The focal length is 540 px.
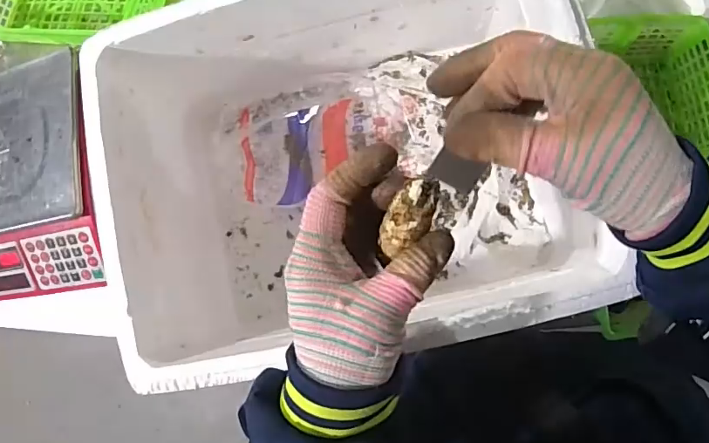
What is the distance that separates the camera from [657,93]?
1.973ft

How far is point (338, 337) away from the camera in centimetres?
26.4

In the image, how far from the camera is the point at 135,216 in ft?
1.420

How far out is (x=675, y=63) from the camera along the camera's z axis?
58.4 cm

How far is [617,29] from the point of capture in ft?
1.718

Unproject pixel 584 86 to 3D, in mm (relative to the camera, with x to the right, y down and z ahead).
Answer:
(101, -59, 215)

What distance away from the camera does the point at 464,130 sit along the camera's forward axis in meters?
0.239

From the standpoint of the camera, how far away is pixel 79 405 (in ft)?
4.490

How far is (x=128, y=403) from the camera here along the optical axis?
138.6cm

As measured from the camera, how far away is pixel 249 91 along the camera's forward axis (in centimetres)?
60.9

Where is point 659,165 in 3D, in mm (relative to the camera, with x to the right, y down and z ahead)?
(137, -25, 212)
